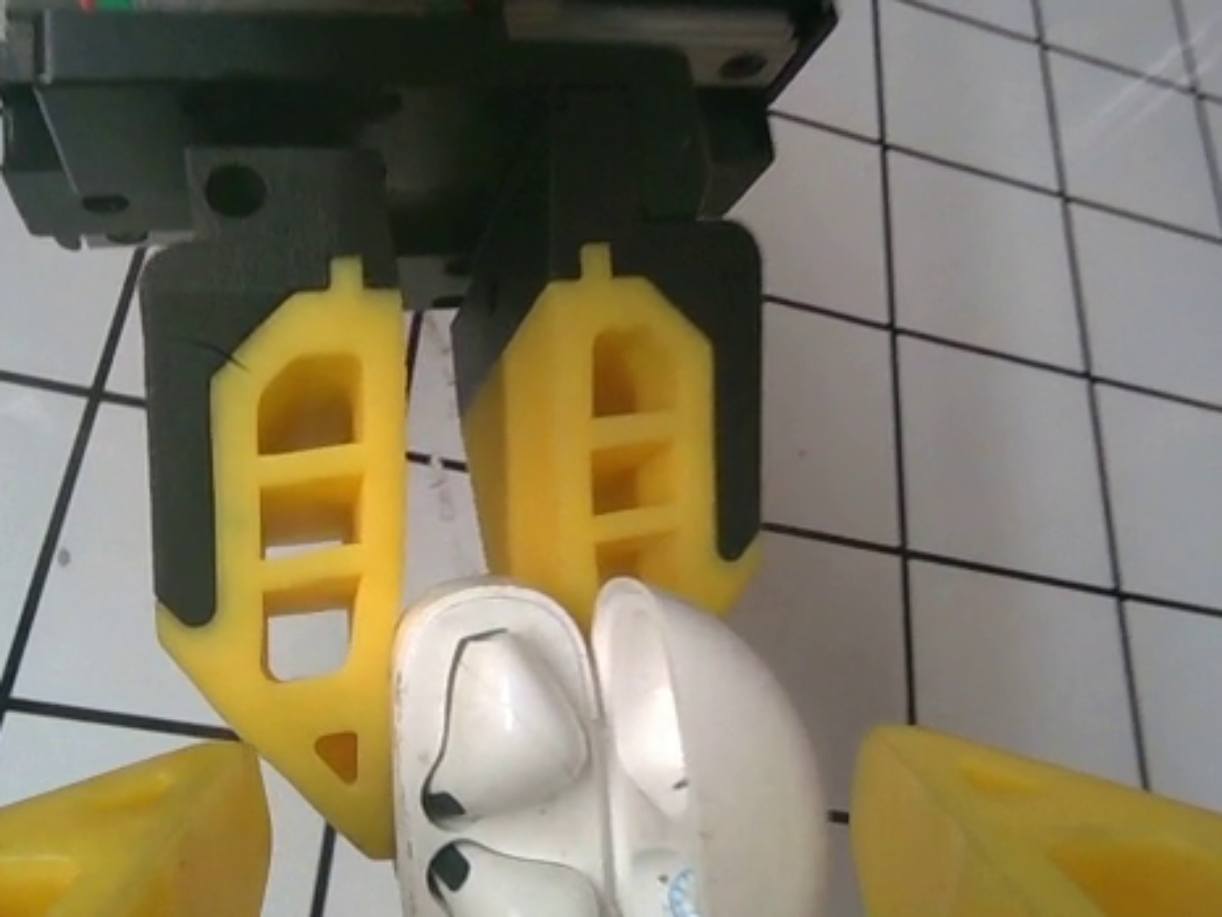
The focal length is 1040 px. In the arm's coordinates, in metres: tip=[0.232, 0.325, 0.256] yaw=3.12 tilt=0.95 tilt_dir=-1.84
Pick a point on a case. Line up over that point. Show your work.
Case: pixel (482, 818)
Going straight down, the gripper lands at: (544, 794)
Gap right in the picture ≈ -0.004 m
Gap up in the picture ≈ -0.002 m
Picture right, in the arm's axes = (cos(yaw), sin(yaw)) = (cos(3.12), sin(3.12)) = (-1.000, 0.022)
Picture up, in the arm's axes = (-sin(yaw), cos(yaw)) = (-0.022, -1.000)
Move = gap right * picture right + gap up * picture up = -0.004 * (-1.000, 0.022) + (-0.002) * (-0.022, -1.000) = (0.004, 0.002) m
Target = tip + move = (0.232, 0.325) + (0.004, 0.002) = (0.236, 0.327) m
Length of the move = sqrt(0.004^2 + 0.002^2) = 0.004 m
Lined up before moving (within 0.02 m)? 0.004 < 0.02, so yes
